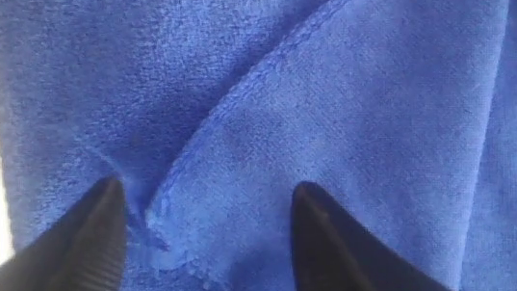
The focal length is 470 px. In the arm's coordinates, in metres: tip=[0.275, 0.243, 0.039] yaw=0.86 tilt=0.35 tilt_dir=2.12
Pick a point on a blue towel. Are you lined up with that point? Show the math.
Blue towel: pixel (216, 43)
Spot straight below the gripper: (195, 192)
Error right in the image ~ 0.006 m
Error up in the image ~ 0.046 m
Image right, in the arm's axes = (cos(yaw), sin(yaw)) = (cos(0.86), sin(0.86)) = (0.652, 0.758)
Image up, in the arm's axes = (-sin(yaw), cos(yaw)) = (-0.758, 0.652)
Move = error right * image right + error up * image up = 0.006 * (0.652, 0.758) + 0.046 * (-0.758, 0.652) = (-0.031, 0.035) m
New position = tip + move = (0.275, 0.243) + (-0.031, 0.035) = (0.244, 0.278) m
Distance to move = sqrt((-0.031)**2 + 0.035**2) = 0.047 m
Lined up (within 0.02 m)? 0.047 >= 0.02, so no
